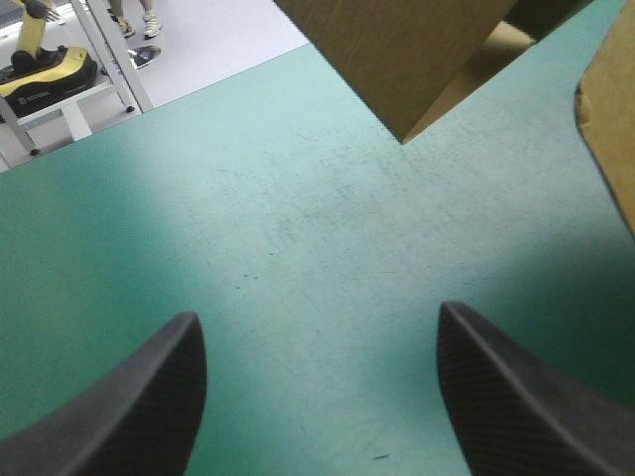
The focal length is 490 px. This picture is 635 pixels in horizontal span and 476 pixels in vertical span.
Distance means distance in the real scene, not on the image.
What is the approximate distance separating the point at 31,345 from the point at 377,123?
0.401m

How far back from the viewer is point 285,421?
30.4 centimetres

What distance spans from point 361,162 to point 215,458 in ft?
1.018

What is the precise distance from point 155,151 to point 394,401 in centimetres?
45.7

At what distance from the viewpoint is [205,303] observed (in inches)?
15.70

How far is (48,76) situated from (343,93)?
10.570 ft

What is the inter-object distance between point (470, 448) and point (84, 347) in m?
0.365

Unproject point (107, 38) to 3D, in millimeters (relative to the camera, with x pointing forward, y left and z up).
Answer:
(1978, 822, 702)

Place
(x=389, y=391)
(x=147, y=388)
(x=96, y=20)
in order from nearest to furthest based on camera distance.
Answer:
(x=147, y=388) → (x=389, y=391) → (x=96, y=20)

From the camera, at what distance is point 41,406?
1.167 feet

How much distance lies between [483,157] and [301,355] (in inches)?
10.29

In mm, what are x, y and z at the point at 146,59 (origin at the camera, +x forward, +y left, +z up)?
(3732, 1262, 1169)

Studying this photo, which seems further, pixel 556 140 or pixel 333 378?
pixel 556 140

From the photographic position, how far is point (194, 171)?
569 mm

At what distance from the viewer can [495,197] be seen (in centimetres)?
42.0

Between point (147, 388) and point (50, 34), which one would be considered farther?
point (50, 34)

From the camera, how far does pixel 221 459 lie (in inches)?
11.64

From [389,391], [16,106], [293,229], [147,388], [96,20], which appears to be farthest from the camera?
[16,106]

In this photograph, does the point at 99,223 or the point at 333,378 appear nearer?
the point at 333,378

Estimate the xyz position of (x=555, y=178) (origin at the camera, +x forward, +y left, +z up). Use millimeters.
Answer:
(424, -207, 30)

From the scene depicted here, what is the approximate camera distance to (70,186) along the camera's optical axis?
606 mm

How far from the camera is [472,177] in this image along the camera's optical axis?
44.9 centimetres

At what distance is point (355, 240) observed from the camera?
1.373ft
